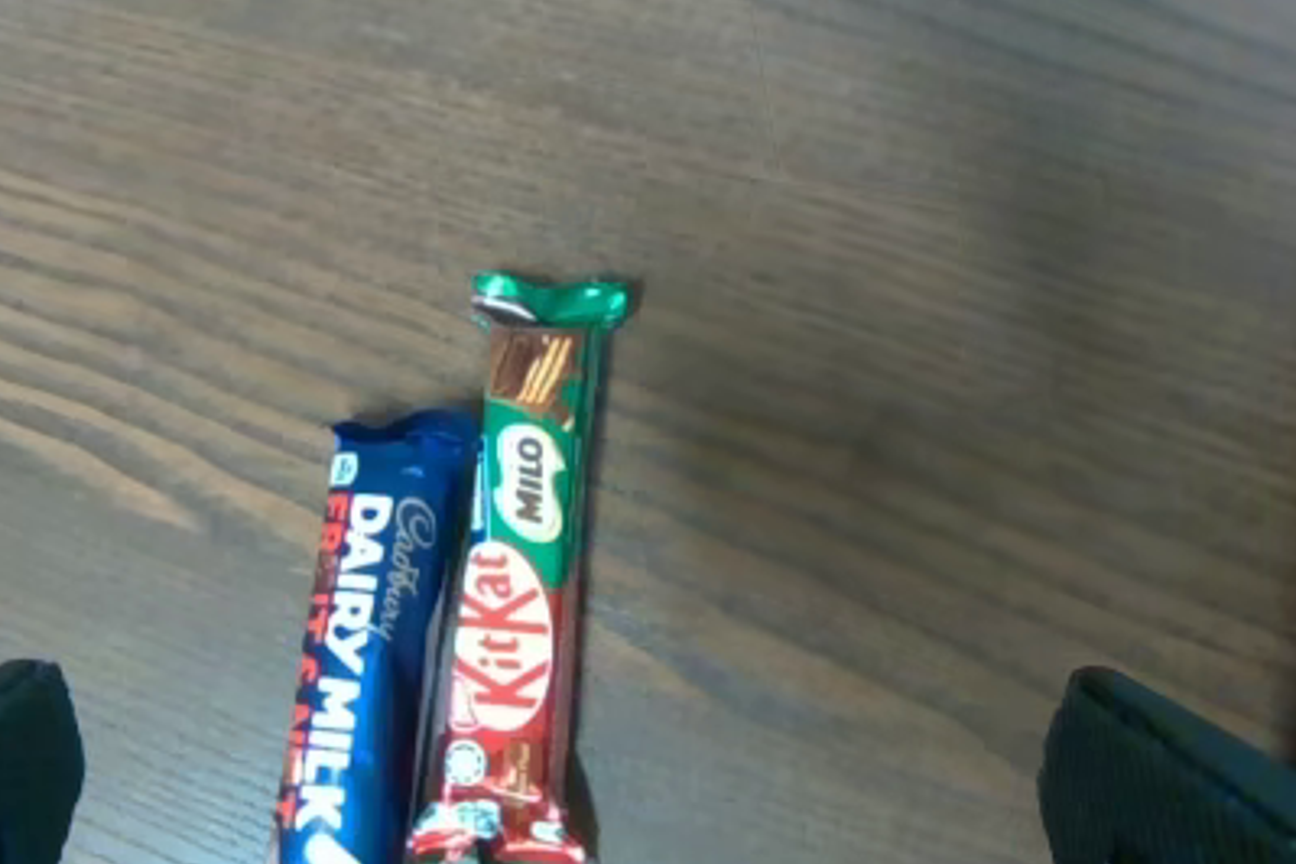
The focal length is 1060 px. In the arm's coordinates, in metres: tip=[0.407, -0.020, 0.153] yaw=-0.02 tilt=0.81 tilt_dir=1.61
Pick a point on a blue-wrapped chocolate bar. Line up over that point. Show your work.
Blue-wrapped chocolate bar: at (401, 462)
Spot straight below the gripper: (585, 735)
Error right in the picture ≈ -0.043 m
Error up in the picture ≈ 0.061 m
Picture right, in the arm's axes = (cos(yaw), sin(yaw)) = (cos(-0.02), sin(-0.02)) = (1.000, -0.020)
Picture up, in the arm's axes = (-sin(yaw), cos(yaw)) = (0.020, 1.000)
Move = error right · picture right + error up · picture up = -0.043 · (1.000, -0.020) + 0.061 · (0.020, 1.000) = (-0.042, 0.062) m
Target = tip + move = (0.407, -0.020) + (-0.042, 0.062) = (0.365, 0.042) m
Length of the move = √((-0.042)² + 0.062²) = 0.075 m
Lined up to begin with (within 0.02 m)? 0.075 ≥ 0.02, so no
